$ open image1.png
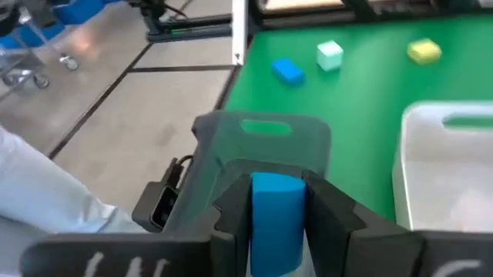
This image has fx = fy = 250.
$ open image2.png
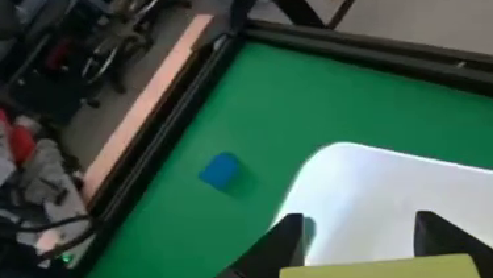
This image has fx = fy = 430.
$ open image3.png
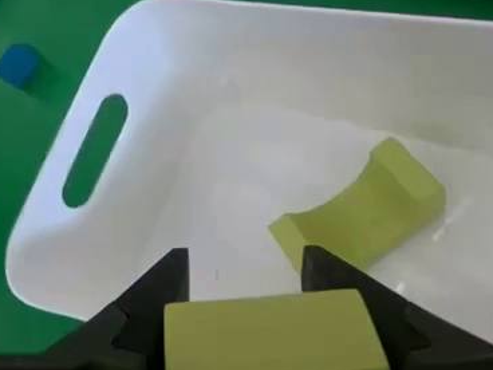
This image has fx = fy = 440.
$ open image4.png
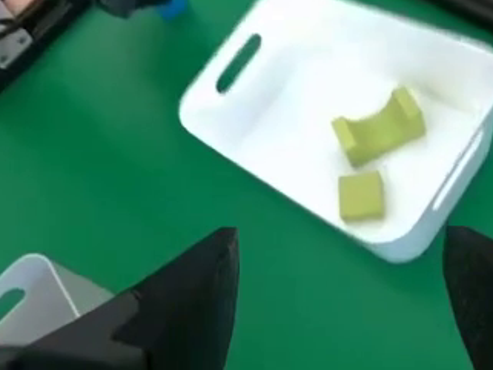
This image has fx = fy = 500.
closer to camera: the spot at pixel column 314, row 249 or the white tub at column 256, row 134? spot at pixel column 314, row 249
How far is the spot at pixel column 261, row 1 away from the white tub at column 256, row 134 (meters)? 0.105
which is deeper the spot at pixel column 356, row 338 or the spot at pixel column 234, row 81 spot at pixel column 234, row 81
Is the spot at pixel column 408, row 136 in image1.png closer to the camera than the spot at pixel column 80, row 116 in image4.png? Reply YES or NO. YES
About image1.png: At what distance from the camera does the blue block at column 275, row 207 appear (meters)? 0.083
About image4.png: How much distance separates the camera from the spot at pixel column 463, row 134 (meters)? 0.337
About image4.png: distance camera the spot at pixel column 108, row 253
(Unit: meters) 0.435
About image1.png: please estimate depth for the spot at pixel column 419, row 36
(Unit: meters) 0.405
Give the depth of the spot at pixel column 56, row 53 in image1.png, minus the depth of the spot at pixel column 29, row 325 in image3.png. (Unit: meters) 2.297
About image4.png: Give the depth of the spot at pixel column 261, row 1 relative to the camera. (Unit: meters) 0.366
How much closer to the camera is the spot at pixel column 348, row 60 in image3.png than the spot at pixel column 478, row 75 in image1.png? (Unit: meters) 0.167
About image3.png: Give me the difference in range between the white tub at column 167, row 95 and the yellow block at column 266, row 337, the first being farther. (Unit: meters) 0.145
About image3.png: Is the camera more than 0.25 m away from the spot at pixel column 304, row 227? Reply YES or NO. NO
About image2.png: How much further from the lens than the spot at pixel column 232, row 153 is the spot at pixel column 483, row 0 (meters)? 0.847
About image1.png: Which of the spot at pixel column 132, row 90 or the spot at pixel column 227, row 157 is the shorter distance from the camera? spot at pixel column 227, row 157
